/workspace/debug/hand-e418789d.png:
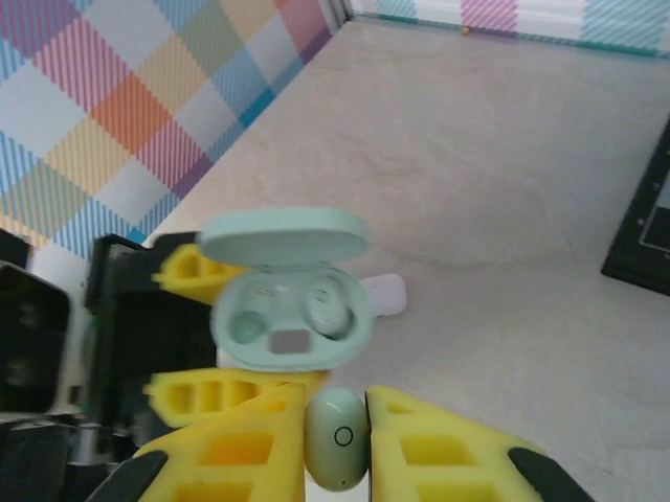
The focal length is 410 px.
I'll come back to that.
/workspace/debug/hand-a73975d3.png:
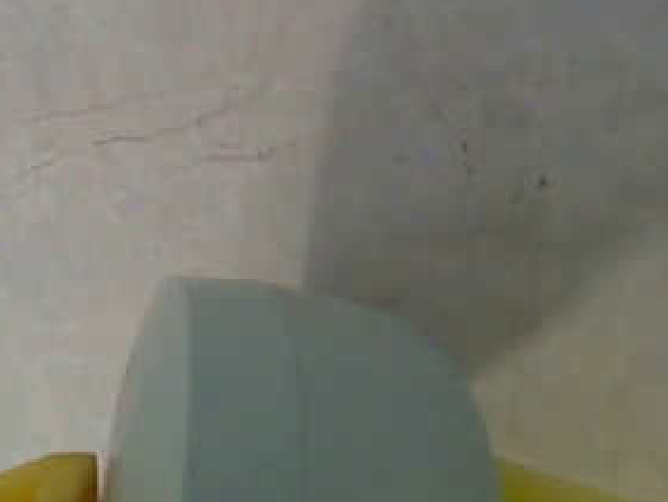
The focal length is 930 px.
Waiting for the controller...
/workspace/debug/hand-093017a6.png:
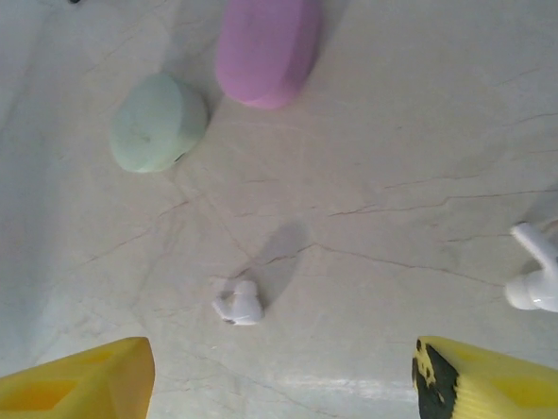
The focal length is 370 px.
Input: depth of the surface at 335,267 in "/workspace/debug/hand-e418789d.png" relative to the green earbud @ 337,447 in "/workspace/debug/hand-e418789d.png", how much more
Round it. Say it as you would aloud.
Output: three inches
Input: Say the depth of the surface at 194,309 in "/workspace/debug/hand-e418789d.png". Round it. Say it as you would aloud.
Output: eight inches
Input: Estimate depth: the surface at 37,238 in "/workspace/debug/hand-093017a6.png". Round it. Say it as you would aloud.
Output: twelve inches
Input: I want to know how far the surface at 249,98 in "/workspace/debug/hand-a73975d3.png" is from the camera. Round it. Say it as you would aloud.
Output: four inches
